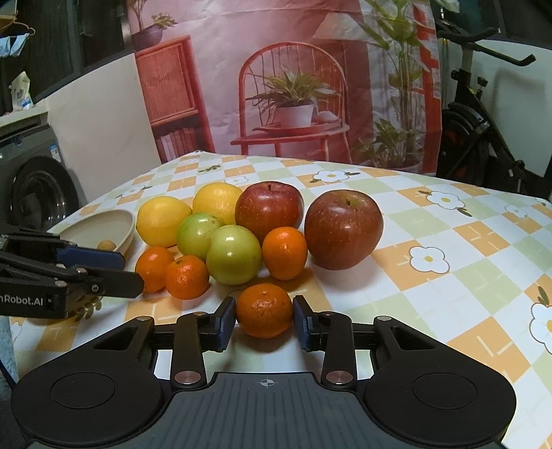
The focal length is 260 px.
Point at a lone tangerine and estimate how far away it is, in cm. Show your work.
Position in the image: (264, 309)
Edges: (260, 283), (268, 338)
Apparent size = √((268 - 260)² + (338 - 283)²) = 56 px
True size ≈ 3.1 cm
Distance from the camera = focal length · true size / apparent size = 260 · 3.1 / 56 = 14.4 cm
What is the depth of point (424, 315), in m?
0.150
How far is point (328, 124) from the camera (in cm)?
89.7
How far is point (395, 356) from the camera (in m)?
0.062
